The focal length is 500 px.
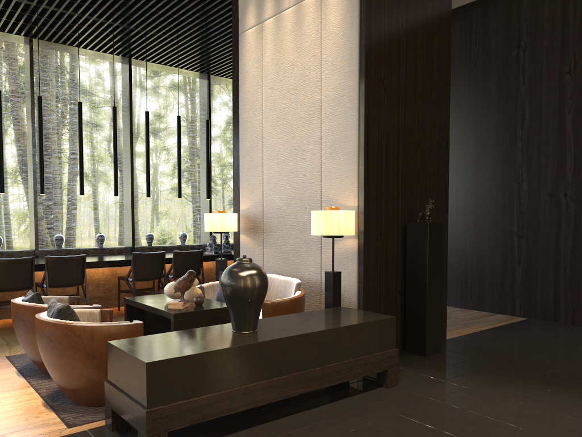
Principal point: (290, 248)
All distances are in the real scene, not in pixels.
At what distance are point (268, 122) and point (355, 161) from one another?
1.41m

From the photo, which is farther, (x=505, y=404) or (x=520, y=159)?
(x=520, y=159)

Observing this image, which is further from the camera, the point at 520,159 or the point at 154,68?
the point at 154,68

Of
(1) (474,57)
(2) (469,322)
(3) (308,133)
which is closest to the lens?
(3) (308,133)

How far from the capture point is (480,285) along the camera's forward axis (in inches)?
269

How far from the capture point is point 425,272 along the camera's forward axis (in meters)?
4.52

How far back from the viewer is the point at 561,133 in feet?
19.5

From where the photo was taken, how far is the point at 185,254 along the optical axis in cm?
694

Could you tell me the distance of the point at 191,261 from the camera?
706 centimetres

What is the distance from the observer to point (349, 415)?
3185 mm

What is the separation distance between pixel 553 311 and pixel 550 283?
35cm

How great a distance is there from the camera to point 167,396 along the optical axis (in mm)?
2615

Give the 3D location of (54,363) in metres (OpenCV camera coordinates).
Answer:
(-1.53, 0.75, 3.25)

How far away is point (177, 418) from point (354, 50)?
3378 millimetres

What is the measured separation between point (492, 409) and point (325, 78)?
3.17 meters

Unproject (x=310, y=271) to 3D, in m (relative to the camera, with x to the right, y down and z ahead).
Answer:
(0.19, 0.23, 4.99)

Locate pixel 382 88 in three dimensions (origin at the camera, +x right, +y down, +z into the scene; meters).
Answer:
(0.81, -1.42, 4.46)

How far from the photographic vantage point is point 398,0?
454 centimetres

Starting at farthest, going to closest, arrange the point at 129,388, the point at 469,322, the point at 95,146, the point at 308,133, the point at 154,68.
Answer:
the point at 154,68, the point at 95,146, the point at 469,322, the point at 308,133, the point at 129,388

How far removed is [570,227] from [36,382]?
5.77 meters

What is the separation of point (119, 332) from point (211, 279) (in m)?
4.89

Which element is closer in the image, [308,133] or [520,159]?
[308,133]

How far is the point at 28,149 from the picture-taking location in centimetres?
755
